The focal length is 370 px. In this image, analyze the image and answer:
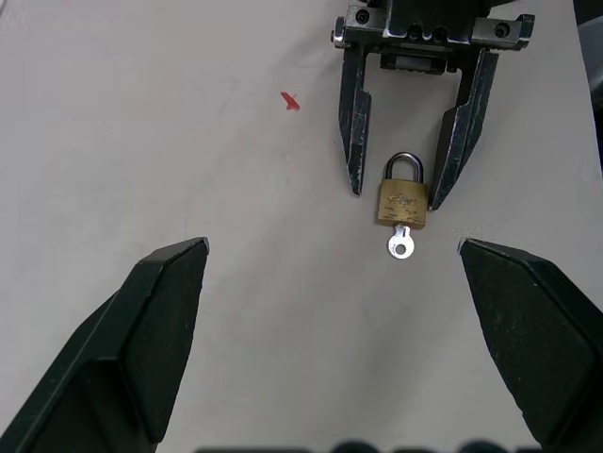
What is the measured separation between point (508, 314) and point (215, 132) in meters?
0.181

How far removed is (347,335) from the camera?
173mm

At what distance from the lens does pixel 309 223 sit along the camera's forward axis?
0.194 meters

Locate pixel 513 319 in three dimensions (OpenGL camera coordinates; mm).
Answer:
(45, -20, -79)

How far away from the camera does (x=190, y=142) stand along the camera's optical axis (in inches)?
8.43

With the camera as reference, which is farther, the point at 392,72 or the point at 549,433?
the point at 392,72

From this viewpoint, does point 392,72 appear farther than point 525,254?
Yes

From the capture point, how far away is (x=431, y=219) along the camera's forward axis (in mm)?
189

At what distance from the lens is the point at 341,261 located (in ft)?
0.610

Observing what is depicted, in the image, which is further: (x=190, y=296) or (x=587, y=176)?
(x=587, y=176)

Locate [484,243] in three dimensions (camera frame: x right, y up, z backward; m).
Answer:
(0.047, -0.004, -0.096)

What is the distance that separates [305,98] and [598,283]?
0.580ft

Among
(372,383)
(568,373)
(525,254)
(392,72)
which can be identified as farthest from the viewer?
(392,72)

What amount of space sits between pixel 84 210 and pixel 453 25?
0.205 meters

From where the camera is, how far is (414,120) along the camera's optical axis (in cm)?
20.6

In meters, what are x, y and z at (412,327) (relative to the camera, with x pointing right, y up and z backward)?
(0.050, -0.045, -0.170)

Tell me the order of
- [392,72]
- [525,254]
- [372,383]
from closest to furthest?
[525,254] < [372,383] < [392,72]

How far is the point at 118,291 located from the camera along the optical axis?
2.72 inches

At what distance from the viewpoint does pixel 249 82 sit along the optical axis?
0.738ft

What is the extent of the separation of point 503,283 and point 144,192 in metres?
0.184

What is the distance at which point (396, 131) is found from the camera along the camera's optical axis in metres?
0.206

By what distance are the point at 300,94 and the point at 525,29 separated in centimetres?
11.6

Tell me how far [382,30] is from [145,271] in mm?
141
